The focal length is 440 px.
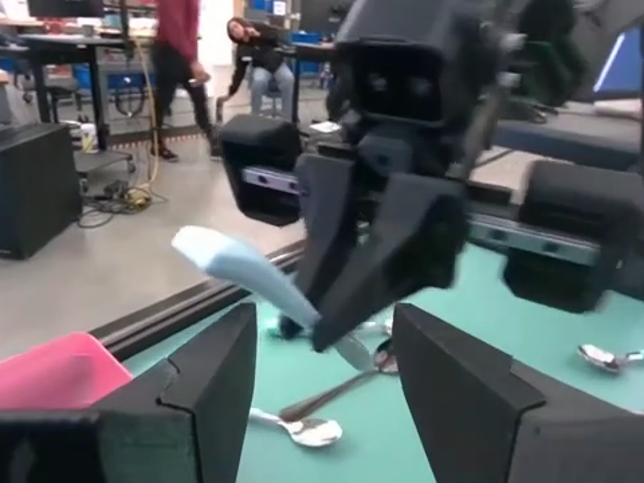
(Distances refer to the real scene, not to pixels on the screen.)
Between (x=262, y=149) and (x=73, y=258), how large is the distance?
2313 millimetres

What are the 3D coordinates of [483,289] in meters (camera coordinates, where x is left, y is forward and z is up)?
(-0.217, 0.606, -0.065)

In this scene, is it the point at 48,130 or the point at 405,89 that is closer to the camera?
the point at 405,89

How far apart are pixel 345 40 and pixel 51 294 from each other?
2.121 metres

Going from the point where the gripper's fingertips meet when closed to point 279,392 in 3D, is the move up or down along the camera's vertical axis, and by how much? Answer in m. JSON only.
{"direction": "down", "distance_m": 0.121}

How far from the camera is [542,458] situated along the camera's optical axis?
5.6 centimetres

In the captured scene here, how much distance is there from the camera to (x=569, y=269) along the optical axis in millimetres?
191

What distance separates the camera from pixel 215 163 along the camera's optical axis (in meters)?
3.800

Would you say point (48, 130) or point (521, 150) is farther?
point (48, 130)

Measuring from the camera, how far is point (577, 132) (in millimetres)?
958

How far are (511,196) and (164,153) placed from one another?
394.0cm

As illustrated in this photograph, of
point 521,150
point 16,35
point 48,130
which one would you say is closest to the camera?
point 521,150

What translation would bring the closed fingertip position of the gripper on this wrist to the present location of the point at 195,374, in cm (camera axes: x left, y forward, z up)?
(2.1, -4.3, -0.1)

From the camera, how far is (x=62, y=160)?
7.660 feet

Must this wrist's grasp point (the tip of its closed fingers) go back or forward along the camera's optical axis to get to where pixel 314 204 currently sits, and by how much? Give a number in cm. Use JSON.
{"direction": "forward", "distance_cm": 8.7}

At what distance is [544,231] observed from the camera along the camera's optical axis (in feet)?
0.598

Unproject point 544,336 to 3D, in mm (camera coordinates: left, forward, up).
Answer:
(-258, 526, -111)

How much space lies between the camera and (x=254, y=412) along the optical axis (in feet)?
1.215

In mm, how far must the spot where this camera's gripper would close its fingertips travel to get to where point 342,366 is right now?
351

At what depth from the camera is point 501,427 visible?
6.4cm

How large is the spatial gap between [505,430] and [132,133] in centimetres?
404.3

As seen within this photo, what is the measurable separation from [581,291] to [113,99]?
3897 mm

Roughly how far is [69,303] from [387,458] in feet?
6.175

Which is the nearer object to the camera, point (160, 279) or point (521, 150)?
point (521, 150)

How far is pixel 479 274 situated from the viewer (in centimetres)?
64.4

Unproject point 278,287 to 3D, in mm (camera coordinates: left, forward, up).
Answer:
(13, 127, -14)

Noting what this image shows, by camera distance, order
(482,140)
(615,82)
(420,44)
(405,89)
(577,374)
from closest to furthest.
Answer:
(420,44), (405,89), (482,140), (577,374), (615,82)
